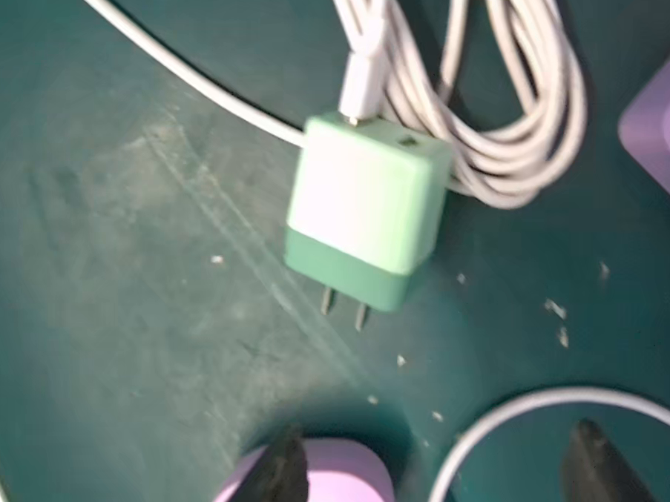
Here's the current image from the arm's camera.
| the spot at (544, 357) distance from lens (millimetres) | 179 |
| the spot at (164, 280) distance from viewpoint (millimetres) | 194 |
| the spot at (313, 49) distance from lens (millimetres) | 173 |
| closest to lens, the spot at (64, 337) or the spot at (628, 113) | spot at (628, 113) |
| 3D distance between the spot at (544, 357) and the spot at (313, 49) (millimetres) | 134 |
